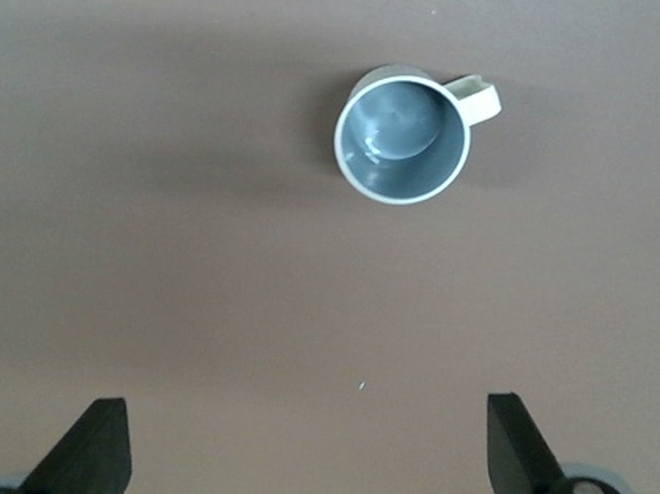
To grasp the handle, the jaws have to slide right.
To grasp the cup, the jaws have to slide right.
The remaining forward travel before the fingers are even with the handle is 23.3 cm.
